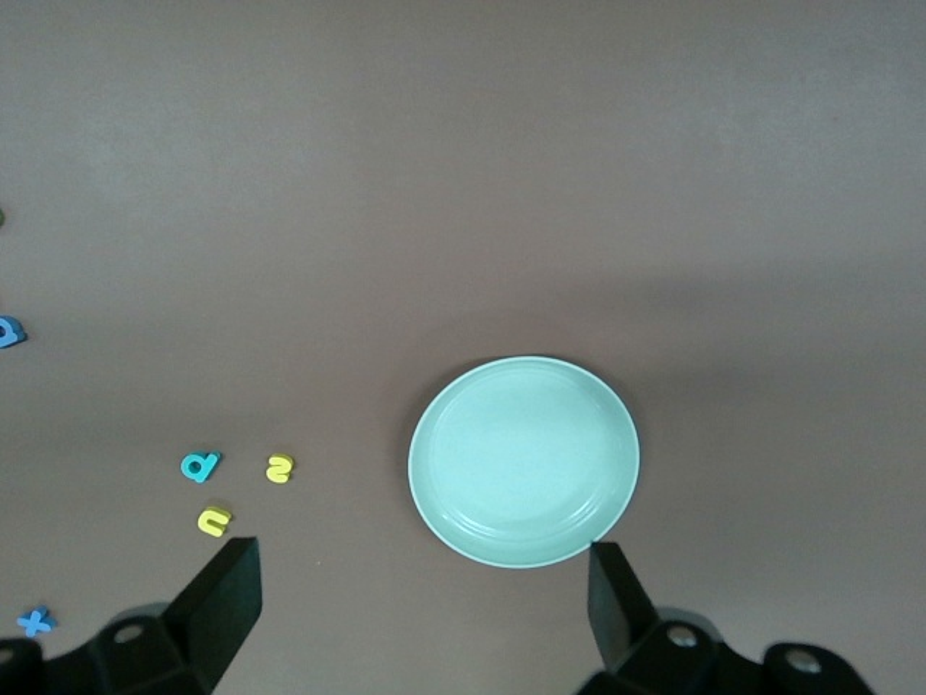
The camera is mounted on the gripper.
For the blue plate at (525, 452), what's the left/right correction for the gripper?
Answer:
Right: 6.6 cm.
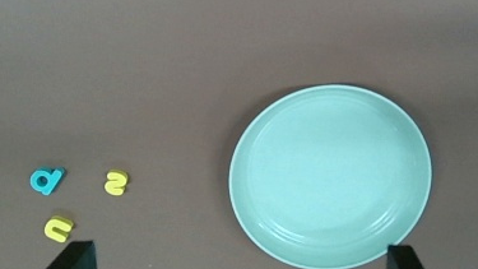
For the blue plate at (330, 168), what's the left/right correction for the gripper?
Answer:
Right: 6.7 cm.
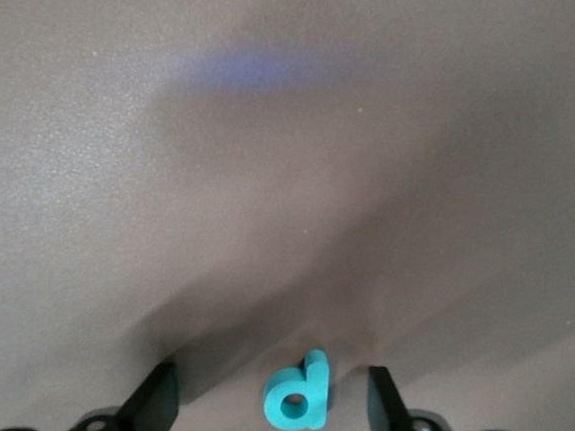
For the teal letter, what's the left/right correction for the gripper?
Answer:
Right: 1.3 cm.
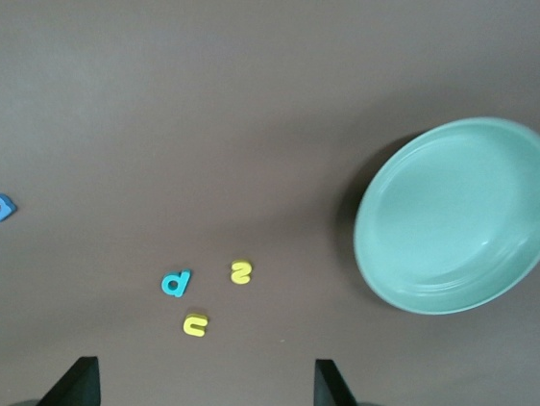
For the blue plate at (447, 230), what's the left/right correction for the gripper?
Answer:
Right: 23.1 cm.
